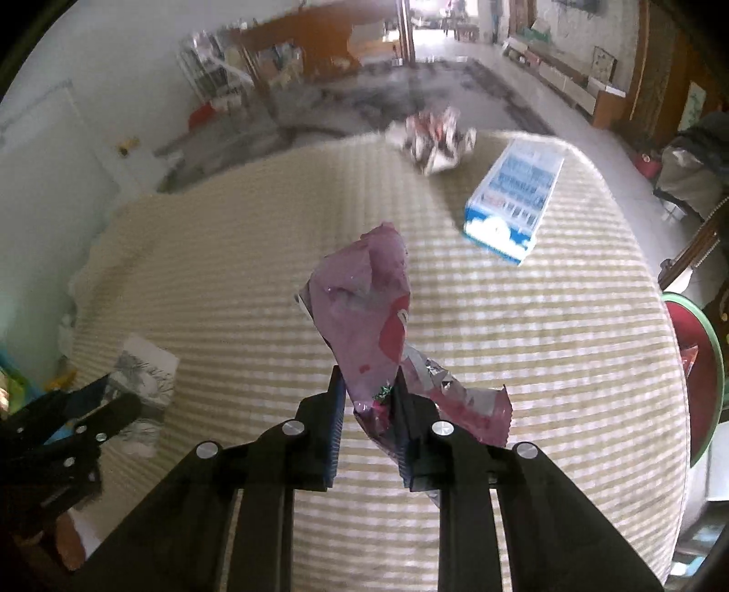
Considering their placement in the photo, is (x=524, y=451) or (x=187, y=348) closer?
(x=524, y=451)

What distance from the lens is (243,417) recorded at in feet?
0.567

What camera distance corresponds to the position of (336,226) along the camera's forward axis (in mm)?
229

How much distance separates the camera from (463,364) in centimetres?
15.9

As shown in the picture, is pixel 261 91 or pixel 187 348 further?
pixel 261 91

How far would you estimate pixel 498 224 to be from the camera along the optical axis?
0.161m

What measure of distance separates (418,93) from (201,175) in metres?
0.364

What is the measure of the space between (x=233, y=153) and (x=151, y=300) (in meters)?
0.264

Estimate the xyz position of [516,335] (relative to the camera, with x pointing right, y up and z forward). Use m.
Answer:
(0.096, -0.019, 0.158)

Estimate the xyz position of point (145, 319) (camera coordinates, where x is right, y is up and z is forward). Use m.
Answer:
(-0.247, -0.016, 0.242)

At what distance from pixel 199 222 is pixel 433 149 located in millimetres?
275

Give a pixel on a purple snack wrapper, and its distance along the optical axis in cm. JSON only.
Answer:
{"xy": [369, 310], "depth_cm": 11.8}

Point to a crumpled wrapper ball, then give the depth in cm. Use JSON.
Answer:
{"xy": [434, 138], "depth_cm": 19.6}

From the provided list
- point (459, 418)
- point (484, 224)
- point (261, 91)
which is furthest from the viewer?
point (261, 91)

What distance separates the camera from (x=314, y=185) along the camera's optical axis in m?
0.261

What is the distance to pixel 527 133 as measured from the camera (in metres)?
0.246

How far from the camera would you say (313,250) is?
0.223 m

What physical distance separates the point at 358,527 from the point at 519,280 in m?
0.192

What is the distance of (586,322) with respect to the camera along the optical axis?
0.148 meters
